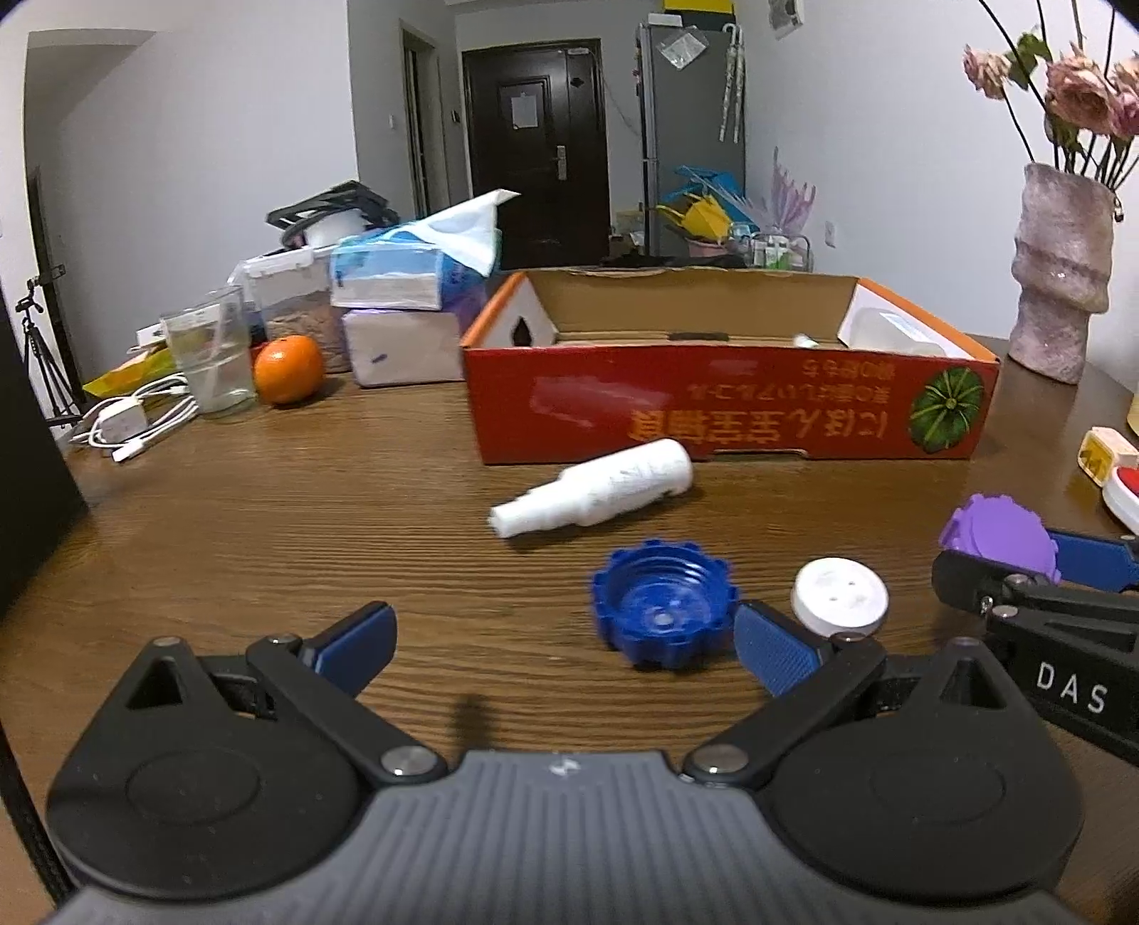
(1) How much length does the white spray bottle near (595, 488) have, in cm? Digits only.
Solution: 10.2
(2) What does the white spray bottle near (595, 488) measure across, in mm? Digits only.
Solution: 29
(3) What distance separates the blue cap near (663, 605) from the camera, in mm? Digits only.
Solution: 204
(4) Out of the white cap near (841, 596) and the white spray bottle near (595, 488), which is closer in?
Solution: white cap
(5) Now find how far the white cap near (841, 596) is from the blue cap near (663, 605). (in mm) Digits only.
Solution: 74
